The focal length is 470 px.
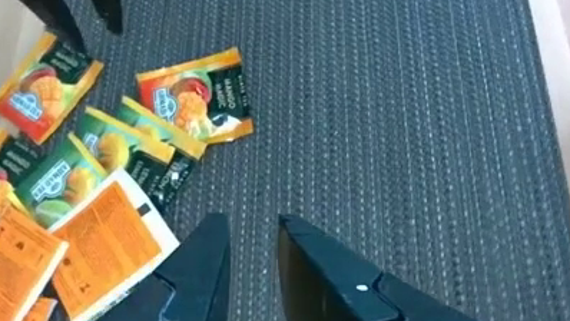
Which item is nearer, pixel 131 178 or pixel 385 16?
pixel 131 178

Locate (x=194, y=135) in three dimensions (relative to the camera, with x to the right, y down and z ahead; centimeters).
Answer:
(-6.2, -1.7, 31.1)

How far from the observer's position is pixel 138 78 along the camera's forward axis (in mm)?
329

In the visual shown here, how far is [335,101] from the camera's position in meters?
0.32

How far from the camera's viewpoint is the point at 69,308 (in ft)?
0.89

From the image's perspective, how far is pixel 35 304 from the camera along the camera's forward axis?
27.2cm

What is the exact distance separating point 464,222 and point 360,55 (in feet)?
0.41

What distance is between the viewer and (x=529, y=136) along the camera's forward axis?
30.0cm

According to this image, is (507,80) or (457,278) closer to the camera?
(457,278)

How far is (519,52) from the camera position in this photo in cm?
32.1

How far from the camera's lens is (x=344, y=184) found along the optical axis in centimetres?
29.6

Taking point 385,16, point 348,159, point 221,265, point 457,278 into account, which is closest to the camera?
point 221,265

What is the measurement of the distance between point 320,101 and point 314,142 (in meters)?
0.03

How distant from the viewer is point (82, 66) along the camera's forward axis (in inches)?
13.27

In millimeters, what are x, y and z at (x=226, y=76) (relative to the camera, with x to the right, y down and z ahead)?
(-41, -58, 323)

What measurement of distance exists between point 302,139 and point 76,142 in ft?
0.50

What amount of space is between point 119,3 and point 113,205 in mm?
127

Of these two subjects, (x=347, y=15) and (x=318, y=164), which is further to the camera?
(x=347, y=15)

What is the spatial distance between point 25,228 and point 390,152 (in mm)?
238

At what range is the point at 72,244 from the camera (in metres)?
0.28

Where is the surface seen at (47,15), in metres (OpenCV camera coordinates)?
(-0.134, -0.083, 0.248)

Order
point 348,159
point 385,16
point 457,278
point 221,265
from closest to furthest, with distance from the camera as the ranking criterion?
point 221,265
point 457,278
point 348,159
point 385,16

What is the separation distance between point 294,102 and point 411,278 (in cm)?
13.0
